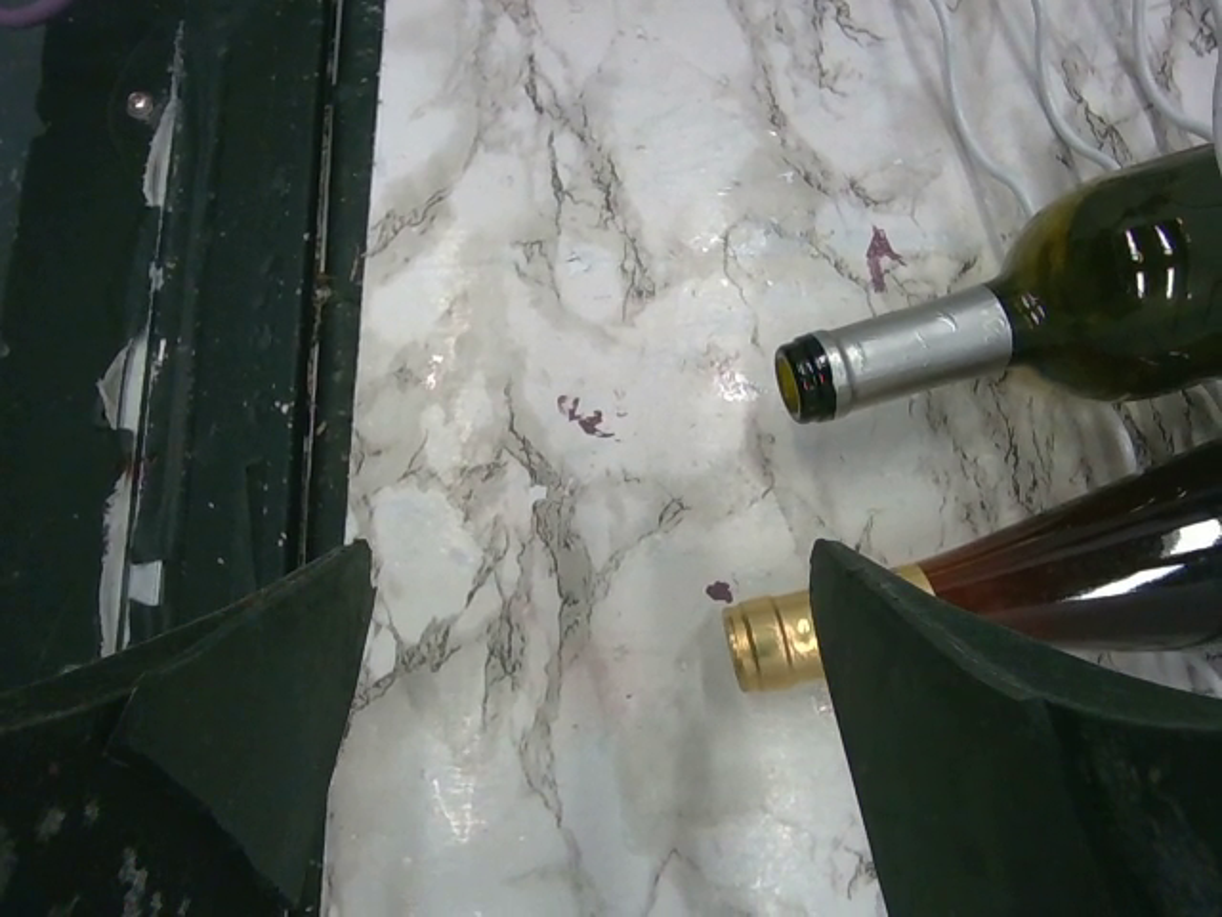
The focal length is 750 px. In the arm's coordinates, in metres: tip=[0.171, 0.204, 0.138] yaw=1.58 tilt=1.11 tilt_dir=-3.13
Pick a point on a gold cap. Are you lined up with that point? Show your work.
Gold cap: pixel (770, 631)
Going straight down, the gripper lands at: (607, 601)
Offset right in the picture ≈ 0.051 m
Offset up in the picture ≈ -0.012 m
Picture right, in the arm's axes = (cos(yaw), sin(yaw)) = (cos(1.58), sin(1.58)) = (-0.009, 1.000)
Picture up, in the arm's axes = (-sin(yaw), cos(yaw)) = (-1.000, -0.009)
Move = offset right × picture right + offset up × picture up = 0.051 × (-0.009, 1.000) + (-0.012) × (-1.000, -0.009) = (0.012, 0.051) m
Target = tip + move = (0.171, 0.204) + (0.012, 0.051) = (0.183, 0.255) m
Length of the move = √(0.012² + 0.051²) = 0.052 m
Lined up (within 0.02 m)? 0.052 ≥ 0.02, so no
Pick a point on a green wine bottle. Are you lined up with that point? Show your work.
Green wine bottle: pixel (1104, 297)
Going straight down, the gripper lands at: (607, 601)
Offset right in the picture ≈ 0.153 m
Offset up in the picture ≈ 0.085 m
Picture right, in the arm's axes = (cos(yaw), sin(yaw)) = (cos(1.58), sin(1.58)) = (-0.009, 1.000)
Picture up, in the arm's axes = (-sin(yaw), cos(yaw)) = (-1.000, -0.009)
Move = offset right × picture right + offset up × picture up = 0.153 × (-0.009, 1.000) + 0.085 × (-1.000, -0.009) = (-0.086, 0.152) m
Target = tip + move = (0.171, 0.204) + (-0.086, 0.152) = (0.085, 0.356) m
Length of the move = √((-0.086)² + 0.152²) = 0.175 m
Lined up (within 0.02 m)? 0.175 ≥ 0.02, so no
